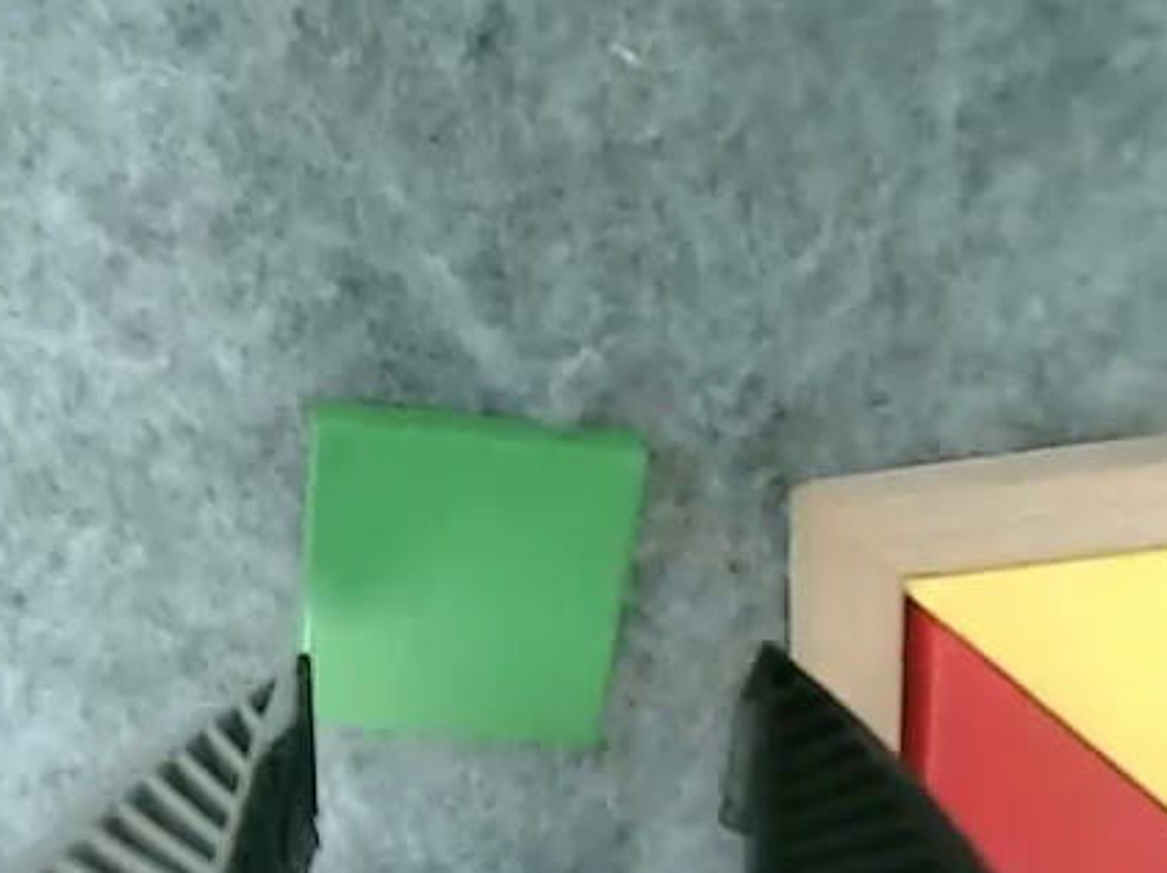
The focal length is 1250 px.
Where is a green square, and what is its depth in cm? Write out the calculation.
Position in the image: (467, 541)
Edge pixels: (305, 562), (623, 587)
Apparent size = √((623 − 305)² + (587 − 562)²) = 319 px
Actual size ≈ 3.6 cm
Distance = focal length × actual size / apparent size = 1250 × 3.6 / 319 = 14.1 cm
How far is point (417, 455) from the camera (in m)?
0.14
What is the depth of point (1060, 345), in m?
0.14
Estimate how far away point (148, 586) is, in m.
0.15
